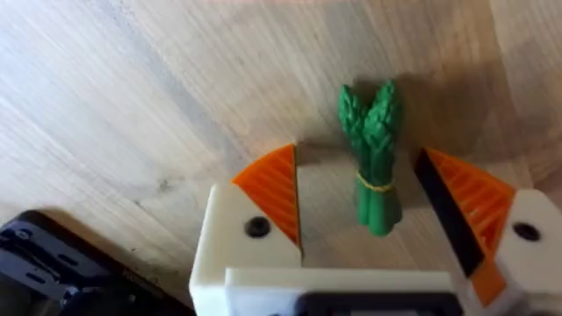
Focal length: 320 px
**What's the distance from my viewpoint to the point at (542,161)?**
Its depth is about 7.8in.

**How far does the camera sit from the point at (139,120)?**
Roughly 7.3in.

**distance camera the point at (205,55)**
The depth is 6.6in.

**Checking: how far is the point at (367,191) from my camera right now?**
Roughly 7.4in from the viewpoint.

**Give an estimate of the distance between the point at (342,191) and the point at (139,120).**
Just about 5.2in.

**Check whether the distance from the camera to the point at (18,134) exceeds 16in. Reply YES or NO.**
NO

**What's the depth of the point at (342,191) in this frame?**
Roughly 8.3in from the viewpoint.

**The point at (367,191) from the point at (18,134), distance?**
Approximately 8.3in.

